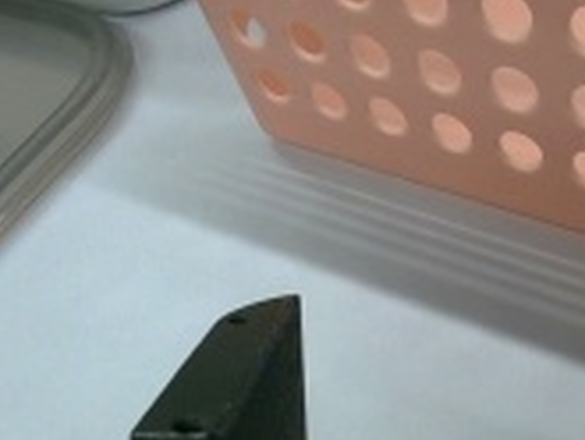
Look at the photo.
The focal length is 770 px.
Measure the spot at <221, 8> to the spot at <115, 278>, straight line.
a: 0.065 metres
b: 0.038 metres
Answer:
a
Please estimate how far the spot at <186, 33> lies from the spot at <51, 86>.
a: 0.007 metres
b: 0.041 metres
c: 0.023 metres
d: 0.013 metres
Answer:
b
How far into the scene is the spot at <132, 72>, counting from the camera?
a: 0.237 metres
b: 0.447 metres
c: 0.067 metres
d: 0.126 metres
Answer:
a
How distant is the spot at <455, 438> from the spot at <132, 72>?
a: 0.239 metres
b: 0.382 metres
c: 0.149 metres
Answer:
c
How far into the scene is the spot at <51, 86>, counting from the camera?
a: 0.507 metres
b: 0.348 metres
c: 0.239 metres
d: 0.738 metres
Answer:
c
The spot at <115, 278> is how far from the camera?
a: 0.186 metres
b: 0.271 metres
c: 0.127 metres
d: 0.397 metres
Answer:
a
